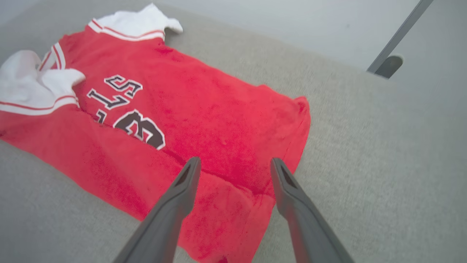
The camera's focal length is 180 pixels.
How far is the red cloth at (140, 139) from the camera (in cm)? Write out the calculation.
Physical size ≈ 21.9 cm
Endpoints: (103, 200), (191, 57)
Apparent size = sqrt((191 - 103)^2 + (200 - 57)^2) = 168 px
Distance from the camera = focal length * physical size / apparent size = 180 * 21.9 / 168 = 23.5 cm
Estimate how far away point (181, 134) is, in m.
0.22
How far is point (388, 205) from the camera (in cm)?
19.1
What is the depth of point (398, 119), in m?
0.24
